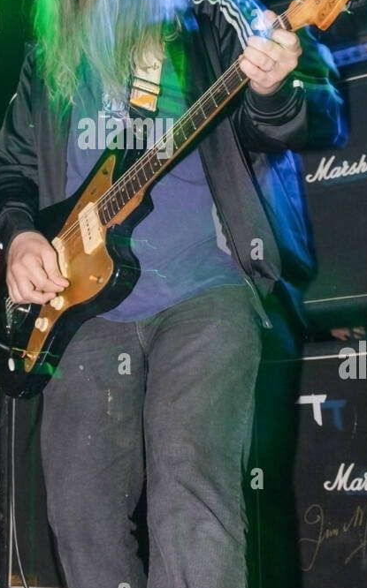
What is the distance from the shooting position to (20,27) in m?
7.51

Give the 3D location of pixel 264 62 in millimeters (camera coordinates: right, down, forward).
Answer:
(178, -503, 1985)

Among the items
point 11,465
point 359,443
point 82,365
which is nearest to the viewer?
point 82,365

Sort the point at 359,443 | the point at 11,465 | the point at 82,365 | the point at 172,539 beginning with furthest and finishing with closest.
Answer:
the point at 11,465, the point at 359,443, the point at 82,365, the point at 172,539

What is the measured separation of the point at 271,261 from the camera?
211 cm

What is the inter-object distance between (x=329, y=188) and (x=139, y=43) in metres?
1.22

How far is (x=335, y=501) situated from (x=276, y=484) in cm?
23

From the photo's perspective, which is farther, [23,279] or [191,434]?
[23,279]

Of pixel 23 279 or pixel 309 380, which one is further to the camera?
pixel 309 380

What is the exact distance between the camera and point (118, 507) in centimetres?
214

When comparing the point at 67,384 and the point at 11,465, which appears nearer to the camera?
the point at 67,384

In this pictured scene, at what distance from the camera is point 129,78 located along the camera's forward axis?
2.39m

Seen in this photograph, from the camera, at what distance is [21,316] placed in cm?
248

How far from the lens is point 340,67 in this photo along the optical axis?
11.2 feet

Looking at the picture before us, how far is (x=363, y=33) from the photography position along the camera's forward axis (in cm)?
333

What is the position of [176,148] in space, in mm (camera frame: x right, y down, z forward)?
(-16, -349, 2209)

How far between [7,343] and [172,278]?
0.63m

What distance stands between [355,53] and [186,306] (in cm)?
166

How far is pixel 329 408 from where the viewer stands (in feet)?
10.8

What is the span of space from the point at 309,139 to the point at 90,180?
1.96ft

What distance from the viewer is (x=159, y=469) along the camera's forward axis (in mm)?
1933

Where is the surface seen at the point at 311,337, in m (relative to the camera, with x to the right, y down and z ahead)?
(0.49, 0.16, 3.61)

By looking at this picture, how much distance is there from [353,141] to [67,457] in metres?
1.73
